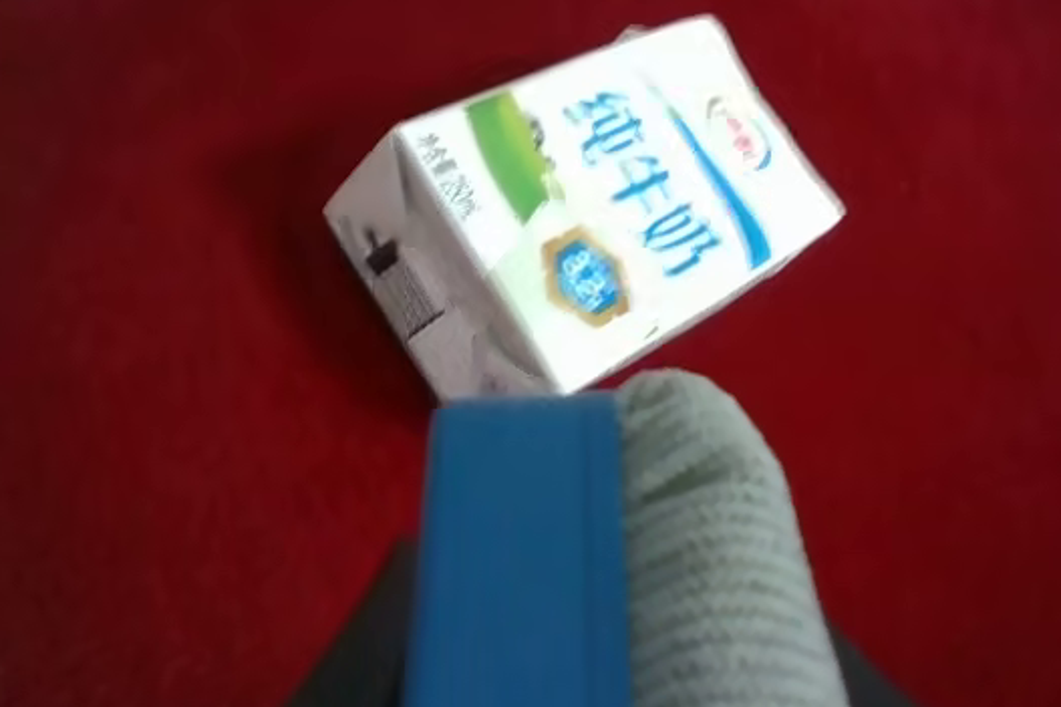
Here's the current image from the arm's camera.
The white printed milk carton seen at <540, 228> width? Probably around 63mm.
